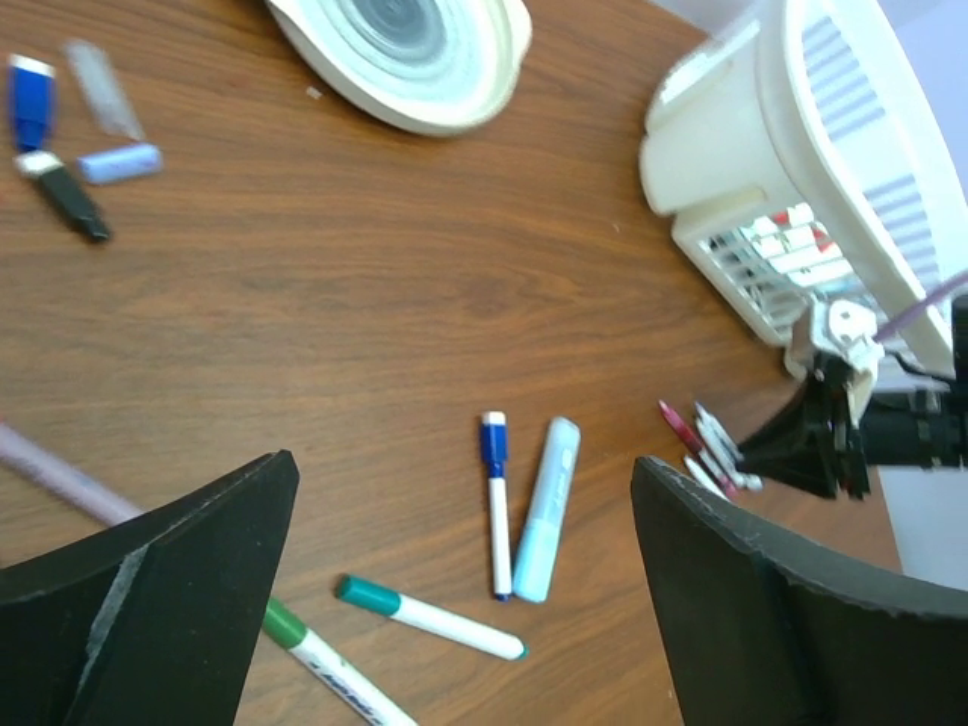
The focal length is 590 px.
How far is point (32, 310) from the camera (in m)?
0.237
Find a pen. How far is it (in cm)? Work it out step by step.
Position in the image: (492, 422)
Edges: (493, 412), (498, 599)
Size in pixels = √((498 - 493)² + (599 - 412)²) = 187 px
True size ≈ 11.0 cm
Depth = focal length · true size / size in pixels = 590 · 11.0 / 187 = 34.7 cm
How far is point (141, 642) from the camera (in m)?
0.081
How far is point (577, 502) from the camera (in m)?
0.407
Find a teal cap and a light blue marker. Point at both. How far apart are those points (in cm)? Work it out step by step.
Teal cap: pixel (354, 590), depth ≈ 28.7 cm
Light blue marker: pixel (549, 499), depth ≈ 37.1 cm
Offset across the image ≈ 10.6 cm
Depth offset = 37.1 - 28.7 = 8.4 cm
Distance = √(offset across the image² + depth offset²) = √(10.6² + 8.4²) = 13.5 cm
